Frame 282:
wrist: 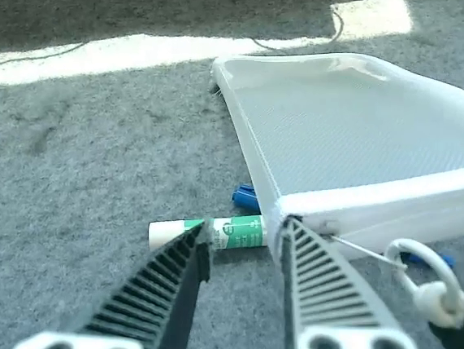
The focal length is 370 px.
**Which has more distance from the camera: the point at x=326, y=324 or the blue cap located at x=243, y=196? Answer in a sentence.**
Between the blue cap located at x=243, y=196 and the point at x=326, y=324, the greater distance from the camera belongs to the blue cap located at x=243, y=196.

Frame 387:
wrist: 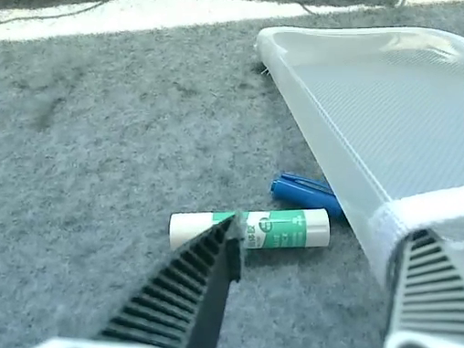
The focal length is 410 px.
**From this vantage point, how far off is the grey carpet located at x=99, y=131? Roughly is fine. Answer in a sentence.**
The grey carpet located at x=99, y=131 sits 28 cm from the camera.

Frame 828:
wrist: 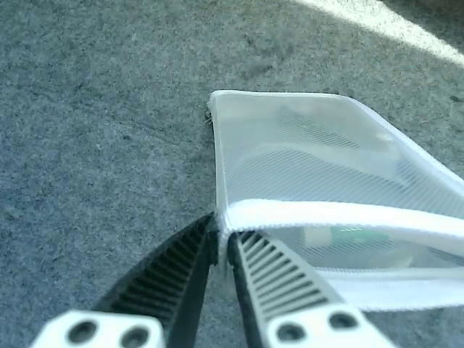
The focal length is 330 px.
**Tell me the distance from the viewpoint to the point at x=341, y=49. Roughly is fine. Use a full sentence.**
The distance between the camera and the point at x=341, y=49 comes out to 33 cm.

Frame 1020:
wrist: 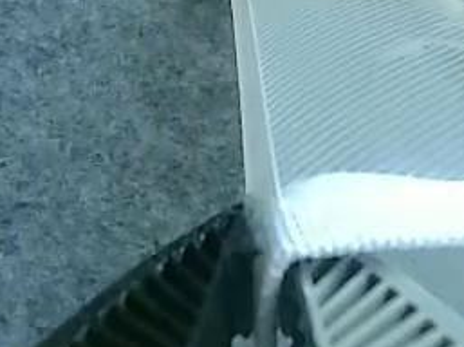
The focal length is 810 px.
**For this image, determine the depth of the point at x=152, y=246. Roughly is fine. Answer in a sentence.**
The distance between the lens and the point at x=152, y=246 is 29 cm.

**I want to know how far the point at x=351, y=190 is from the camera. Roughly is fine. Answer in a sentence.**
The point at x=351, y=190 lies at roughly 13 cm from the camera.

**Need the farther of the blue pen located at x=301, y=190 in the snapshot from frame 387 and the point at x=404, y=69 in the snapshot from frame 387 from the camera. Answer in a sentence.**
As for the blue pen located at x=301, y=190 in the snapshot from frame 387 and the point at x=404, y=69 in the snapshot from frame 387, the farther away is the point at x=404, y=69 in the snapshot from frame 387.

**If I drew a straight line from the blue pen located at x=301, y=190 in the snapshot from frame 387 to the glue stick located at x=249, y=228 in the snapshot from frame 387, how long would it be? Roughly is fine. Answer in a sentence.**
The direct distance between the blue pen located at x=301, y=190 in the snapshot from frame 387 and the glue stick located at x=249, y=228 in the snapshot from frame 387 works out to 4 cm.

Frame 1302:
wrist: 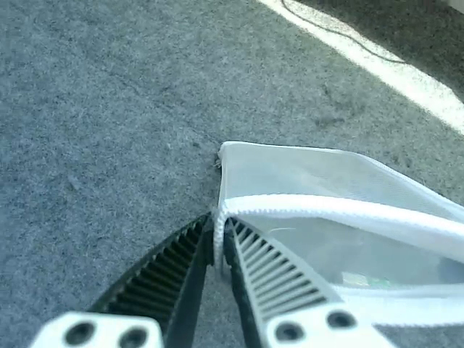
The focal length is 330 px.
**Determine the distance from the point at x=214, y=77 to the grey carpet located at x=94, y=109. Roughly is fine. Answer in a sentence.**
The point at x=214, y=77 and the grey carpet located at x=94, y=109 sit about 12 cm from each other.

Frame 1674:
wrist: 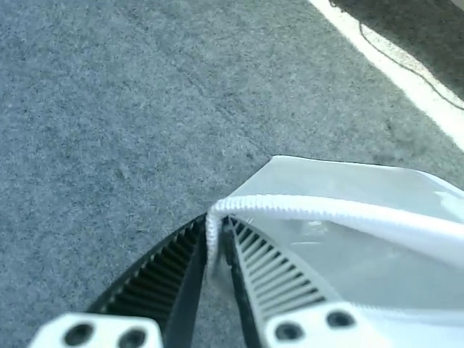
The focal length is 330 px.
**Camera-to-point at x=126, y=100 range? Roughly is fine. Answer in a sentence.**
From the lens, the point at x=126, y=100 is about 31 cm away.

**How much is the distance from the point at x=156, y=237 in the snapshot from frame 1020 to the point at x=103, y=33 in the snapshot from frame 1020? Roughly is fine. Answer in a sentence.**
The actual distance between the point at x=156, y=237 in the snapshot from frame 1020 and the point at x=103, y=33 in the snapshot from frame 1020 is close to 8 cm.

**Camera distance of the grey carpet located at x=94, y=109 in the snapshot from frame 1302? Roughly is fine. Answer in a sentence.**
The camera sees the grey carpet located at x=94, y=109 in the snapshot from frame 1302 at a depth of 32 cm.

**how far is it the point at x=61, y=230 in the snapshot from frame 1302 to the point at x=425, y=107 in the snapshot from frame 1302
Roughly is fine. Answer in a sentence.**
Measured in 3D, the distance from the point at x=61, y=230 in the snapshot from frame 1302 to the point at x=425, y=107 in the snapshot from frame 1302 is 37 cm.

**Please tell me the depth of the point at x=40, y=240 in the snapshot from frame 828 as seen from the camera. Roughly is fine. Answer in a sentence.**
Relative to the camera, the point at x=40, y=240 in the snapshot from frame 828 sits at a depth of 28 cm.

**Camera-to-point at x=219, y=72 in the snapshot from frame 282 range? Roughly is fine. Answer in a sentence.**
The estimated depth of the point at x=219, y=72 in the snapshot from frame 282 from the camera is 33 cm.

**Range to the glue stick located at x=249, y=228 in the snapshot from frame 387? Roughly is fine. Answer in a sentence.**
The glue stick located at x=249, y=228 in the snapshot from frame 387 sits 22 cm from the camera.

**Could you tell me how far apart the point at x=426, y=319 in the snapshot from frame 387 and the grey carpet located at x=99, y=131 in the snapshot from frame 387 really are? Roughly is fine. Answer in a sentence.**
As the crow flies, the point at x=426, y=319 in the snapshot from frame 387 to the grey carpet located at x=99, y=131 in the snapshot from frame 387 is 25 cm.

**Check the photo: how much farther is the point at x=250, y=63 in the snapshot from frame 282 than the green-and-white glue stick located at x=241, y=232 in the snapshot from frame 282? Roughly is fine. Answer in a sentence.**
Subtracting the depth of the green-and-white glue stick located at x=241, y=232 in the snapshot from frame 282 from that of the point at x=250, y=63 in the snapshot from frame 282 gives 10 cm.

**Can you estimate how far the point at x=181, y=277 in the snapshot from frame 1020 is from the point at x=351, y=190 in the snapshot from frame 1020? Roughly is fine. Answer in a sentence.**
The estimated distance from the point at x=181, y=277 in the snapshot from frame 1020 to the point at x=351, y=190 in the snapshot from frame 1020 is 3 cm.

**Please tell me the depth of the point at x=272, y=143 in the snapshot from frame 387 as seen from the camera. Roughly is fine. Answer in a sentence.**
Measured from the camera, the point at x=272, y=143 in the snapshot from frame 387 is 27 cm away.

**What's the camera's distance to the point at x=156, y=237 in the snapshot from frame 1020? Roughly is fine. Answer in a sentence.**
The range from the camera to the point at x=156, y=237 in the snapshot from frame 1020 is 29 cm.

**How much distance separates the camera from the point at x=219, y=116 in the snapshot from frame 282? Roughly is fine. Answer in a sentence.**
The distance between the lens and the point at x=219, y=116 in the snapshot from frame 282 is 31 cm.

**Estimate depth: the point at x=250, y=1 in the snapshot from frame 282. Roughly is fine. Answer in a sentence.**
The distance from the camera to the point at x=250, y=1 in the snapshot from frame 282 is 41 cm.

